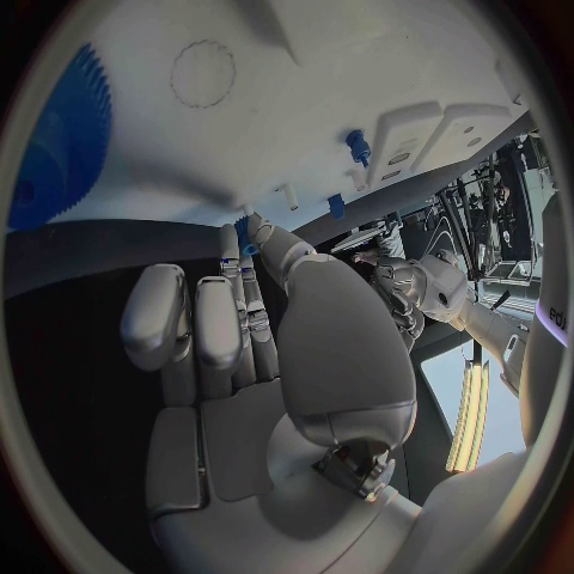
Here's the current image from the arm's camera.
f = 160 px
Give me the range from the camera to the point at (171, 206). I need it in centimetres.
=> Close to 9.2 centimetres.
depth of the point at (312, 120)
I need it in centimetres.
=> 7.2 centimetres.
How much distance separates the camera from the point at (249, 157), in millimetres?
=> It's about 86 millimetres away.
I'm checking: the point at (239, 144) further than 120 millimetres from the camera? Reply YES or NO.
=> NO
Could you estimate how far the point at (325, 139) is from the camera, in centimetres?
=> It's about 8.9 centimetres away.
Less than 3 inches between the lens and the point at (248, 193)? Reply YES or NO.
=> NO
